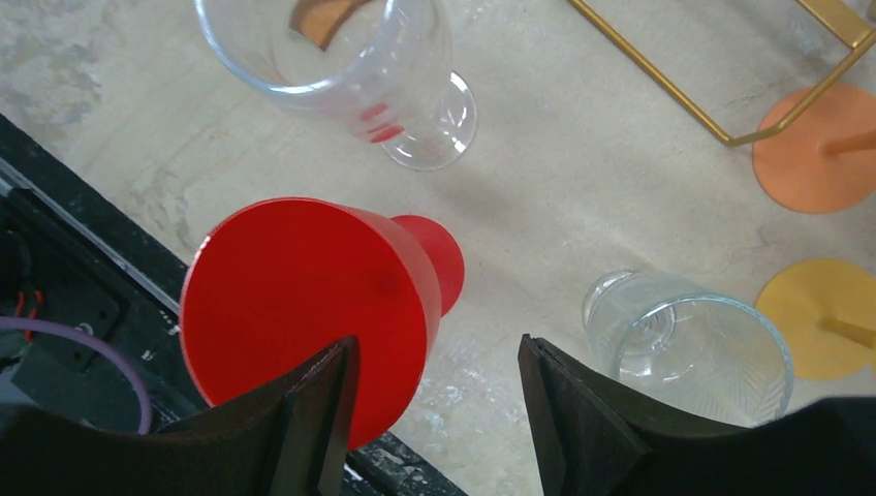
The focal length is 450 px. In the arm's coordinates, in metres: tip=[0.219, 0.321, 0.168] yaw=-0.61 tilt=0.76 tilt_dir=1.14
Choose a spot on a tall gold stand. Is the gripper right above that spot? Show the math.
Tall gold stand: pixel (849, 28)
Where the gripper would land: (479, 277)
Gap right in the image ≈ 0.184 m
Gap up in the image ≈ 0.132 m
Image right, in the arm's axes = (cos(yaw), sin(yaw)) = (cos(-0.61), sin(-0.61)) = (0.820, -0.573)
Image up, in the arm's axes = (-sin(yaw), cos(yaw)) = (0.573, 0.820)
Move = gap right × image right + gap up × image up = 0.184 × (0.820, -0.573) + 0.132 × (0.573, 0.820) = (0.227, 0.003) m
Target = tip + move = (0.219, 0.321) + (0.227, 0.003) = (0.446, 0.324) m
Length of the move = √(0.227² + 0.003²) = 0.227 m
Lined up (within 0.02 m)? 0.227 ≥ 0.02, so no
